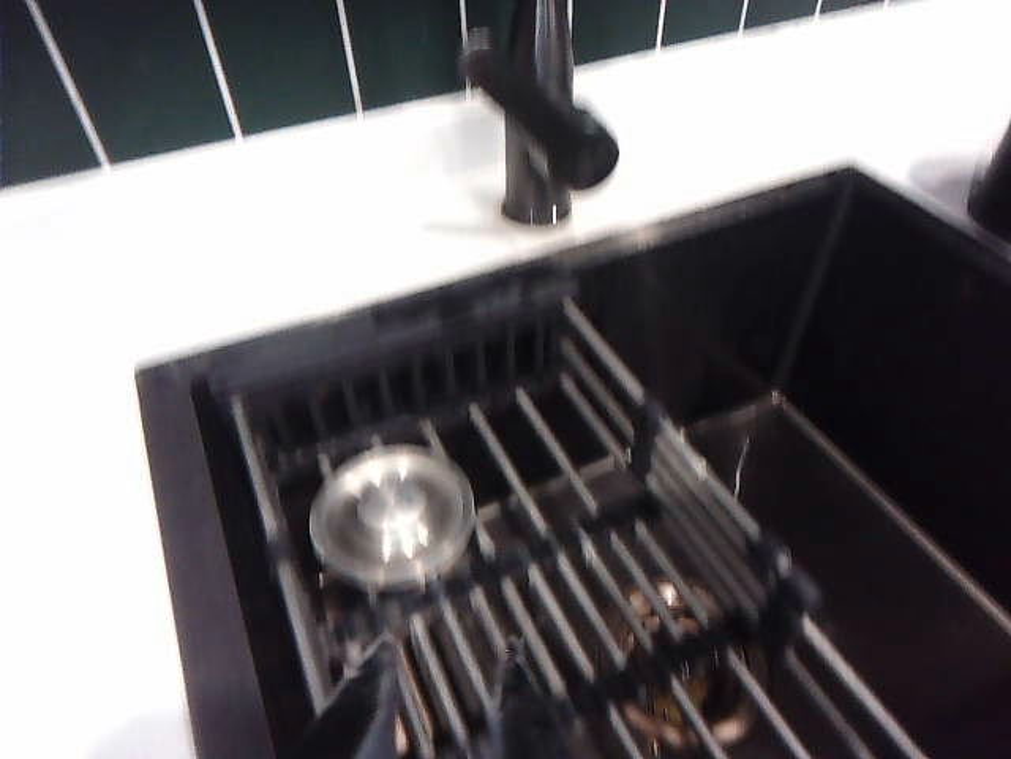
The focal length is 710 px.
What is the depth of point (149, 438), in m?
0.344
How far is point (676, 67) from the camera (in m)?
0.551
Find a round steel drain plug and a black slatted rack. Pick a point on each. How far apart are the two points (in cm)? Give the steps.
Round steel drain plug: pixel (390, 513), depth ≈ 37.5 cm
Black slatted rack: pixel (601, 524), depth ≈ 38.9 cm
Difference across the image ≈ 11.2 cm
Depth difference = 38.9 - 37.5 = 1.4 cm
Distance = √(difference across the image² + depth difference²) = √(11.2² + 1.4²) = 11.3 cm
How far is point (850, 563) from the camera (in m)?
0.523
